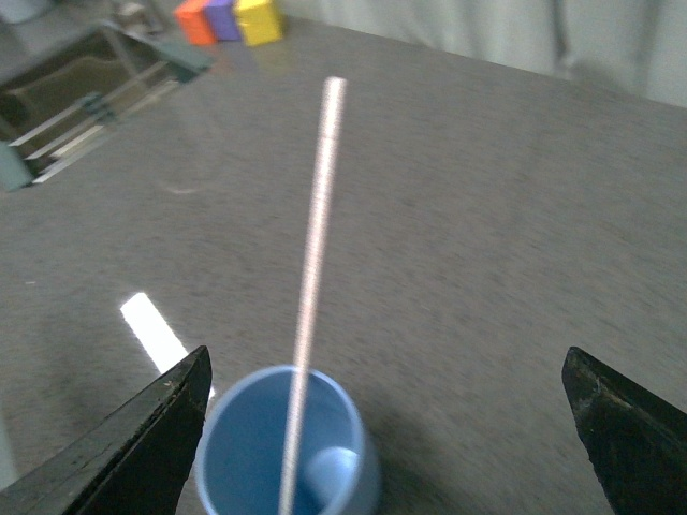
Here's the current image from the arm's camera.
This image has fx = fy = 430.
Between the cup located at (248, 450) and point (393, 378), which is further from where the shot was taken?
point (393, 378)
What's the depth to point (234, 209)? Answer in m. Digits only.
0.476
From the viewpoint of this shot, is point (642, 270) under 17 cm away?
No
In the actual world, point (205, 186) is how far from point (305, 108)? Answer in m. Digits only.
0.167
